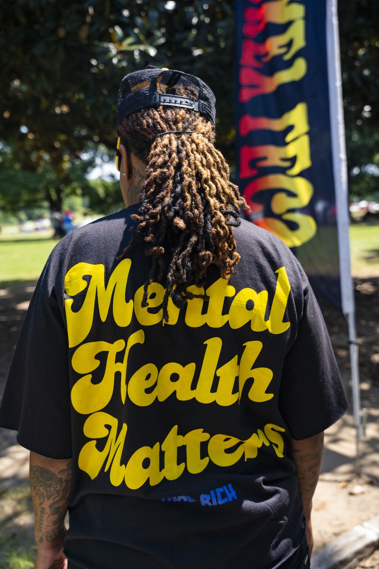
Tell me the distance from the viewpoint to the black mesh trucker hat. About 132 cm
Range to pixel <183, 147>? About 128 cm
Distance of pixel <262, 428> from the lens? About 133 cm
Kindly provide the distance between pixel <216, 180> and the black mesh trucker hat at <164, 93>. About 18 cm
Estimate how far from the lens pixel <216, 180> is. About 130 cm
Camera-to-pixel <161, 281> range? About 126 cm
